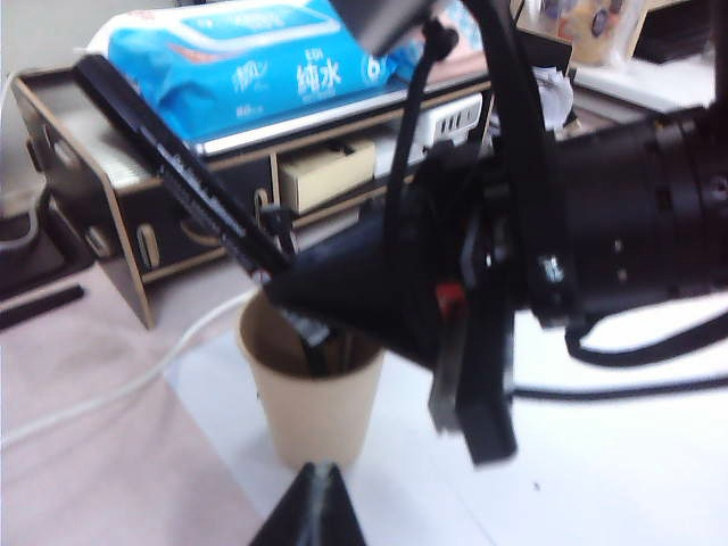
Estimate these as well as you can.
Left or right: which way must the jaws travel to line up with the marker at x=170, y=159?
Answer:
left
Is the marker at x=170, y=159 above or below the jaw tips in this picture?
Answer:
above
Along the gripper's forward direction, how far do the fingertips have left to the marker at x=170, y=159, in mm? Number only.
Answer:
120
